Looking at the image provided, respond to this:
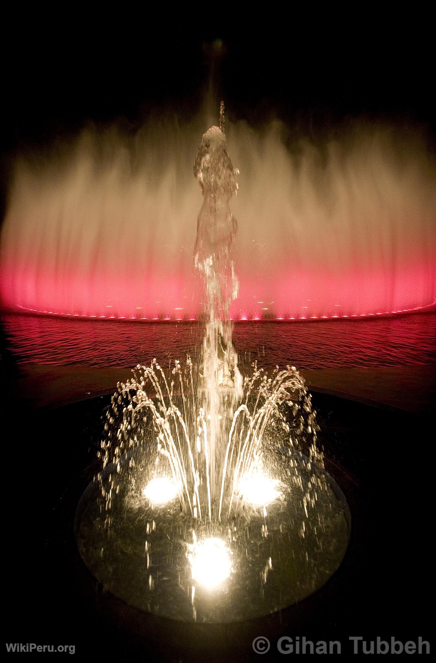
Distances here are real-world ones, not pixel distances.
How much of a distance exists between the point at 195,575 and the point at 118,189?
20.5m

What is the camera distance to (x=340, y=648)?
6.82ft

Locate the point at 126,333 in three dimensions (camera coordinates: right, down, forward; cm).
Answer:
(-356, 7, 1255)

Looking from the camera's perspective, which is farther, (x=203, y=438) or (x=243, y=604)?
(x=203, y=438)

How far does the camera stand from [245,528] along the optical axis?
3123mm

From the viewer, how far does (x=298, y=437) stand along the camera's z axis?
482 centimetres

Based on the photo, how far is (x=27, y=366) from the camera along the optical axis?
8.20 m

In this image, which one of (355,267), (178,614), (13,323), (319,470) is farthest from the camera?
(355,267)

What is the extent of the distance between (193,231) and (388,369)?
14.3 meters

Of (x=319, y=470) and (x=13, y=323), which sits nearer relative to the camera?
(x=319, y=470)

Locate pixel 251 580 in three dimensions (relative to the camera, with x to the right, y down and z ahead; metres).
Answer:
(0.26, 1.98, 2.56)

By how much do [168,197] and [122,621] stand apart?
779 inches

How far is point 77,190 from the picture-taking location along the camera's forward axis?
19594 mm

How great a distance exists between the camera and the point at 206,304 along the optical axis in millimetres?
9453

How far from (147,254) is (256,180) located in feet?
25.6

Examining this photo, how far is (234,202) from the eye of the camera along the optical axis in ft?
63.0

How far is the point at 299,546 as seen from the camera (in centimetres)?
288

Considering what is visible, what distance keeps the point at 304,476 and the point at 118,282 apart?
17.4 m

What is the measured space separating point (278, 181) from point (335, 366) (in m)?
14.6

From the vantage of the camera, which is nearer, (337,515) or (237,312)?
(337,515)

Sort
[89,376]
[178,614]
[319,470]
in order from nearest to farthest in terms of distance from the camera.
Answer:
[178,614] → [319,470] → [89,376]

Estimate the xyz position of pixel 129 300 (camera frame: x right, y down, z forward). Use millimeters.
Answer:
(-5144, -1815, 18719)

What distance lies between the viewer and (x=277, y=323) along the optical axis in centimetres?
1504
